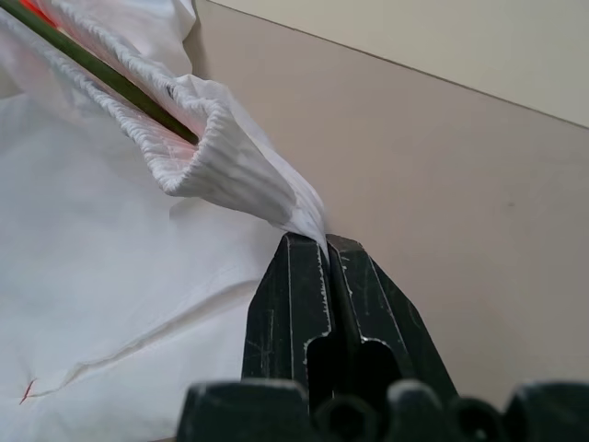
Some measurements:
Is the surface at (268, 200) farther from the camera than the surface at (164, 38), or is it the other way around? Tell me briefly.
That would be the surface at (164, 38).

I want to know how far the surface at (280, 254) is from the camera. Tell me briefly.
It's roughly 2.9 in from the lens.

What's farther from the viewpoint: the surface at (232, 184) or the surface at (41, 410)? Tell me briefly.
The farther one is the surface at (41, 410).

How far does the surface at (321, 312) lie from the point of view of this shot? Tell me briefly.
2.4 in from the camera.

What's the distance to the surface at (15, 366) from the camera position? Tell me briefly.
Somewhere near 6.9 in.

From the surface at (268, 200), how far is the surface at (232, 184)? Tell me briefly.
About 0.3 in, straight-line.

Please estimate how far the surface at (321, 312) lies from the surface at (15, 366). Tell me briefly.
The distance is about 7.4 in.

